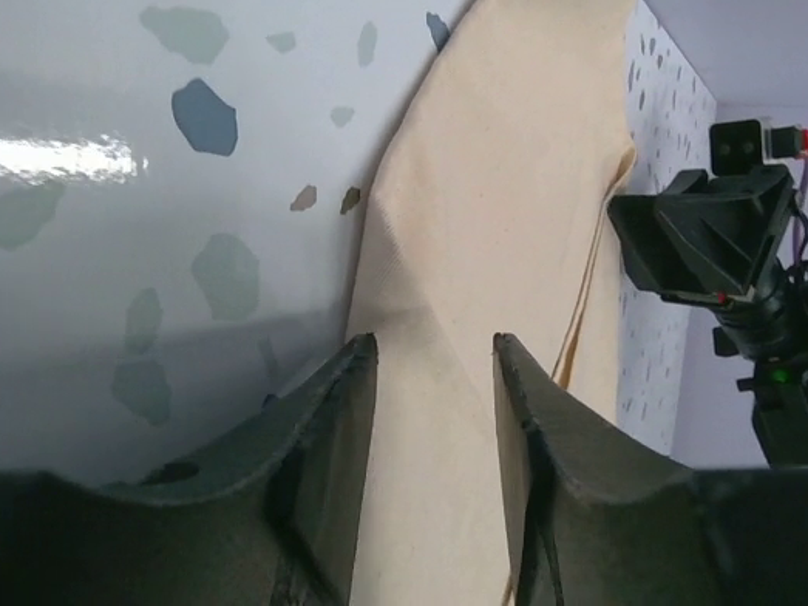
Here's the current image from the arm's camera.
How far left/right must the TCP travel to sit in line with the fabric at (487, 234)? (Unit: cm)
right: 1.5 centimetres
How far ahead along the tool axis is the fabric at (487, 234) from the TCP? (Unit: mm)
approx. 65 millimetres
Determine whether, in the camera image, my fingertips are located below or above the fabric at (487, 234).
below
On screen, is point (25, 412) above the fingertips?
no
